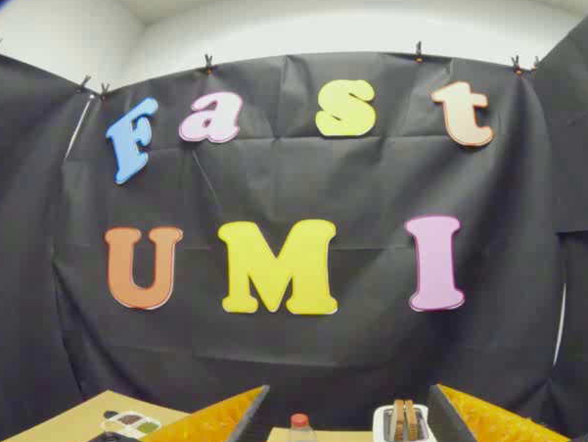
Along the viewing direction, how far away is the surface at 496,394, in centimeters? 66.4 cm
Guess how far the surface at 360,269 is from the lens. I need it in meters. 0.874 m
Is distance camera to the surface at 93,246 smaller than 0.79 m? No
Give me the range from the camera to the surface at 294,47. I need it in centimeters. 114.0 cm
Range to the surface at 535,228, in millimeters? 741 mm
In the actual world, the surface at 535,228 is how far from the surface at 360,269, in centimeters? 56.2 cm
